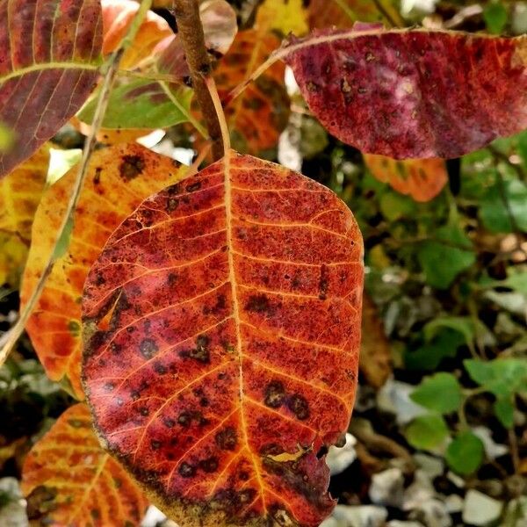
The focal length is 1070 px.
How far away from the viewer does the small stone at (399, 401) sit?
[a] 38.9 centimeters
[b] 68.6 centimeters
[c] 121.1 centimeters
Answer:
a
depth of the pebble at (480, 508)
[a] 61.7 centimeters
[b] 35.1 centimeters
[c] 108.3 centimeters
[d] 20.0 centimeters
Answer:
b
What's the camera's distance to the orange autumn leaf at (86, 242)?
[a] 24.8 centimeters
[b] 36.0 centimeters
Answer:
a
How much larger is the depth of the spot at (316, 133) than that of the spot at (478, 126)?
[a] 21.7 centimeters
[b] 41.7 centimeters
Answer:
a
Give me the depth of the red autumn leaf at (227, 343).
[a] 20.3 centimeters
[b] 9.3 centimeters
[c] 13.7 centimeters
Answer:
a
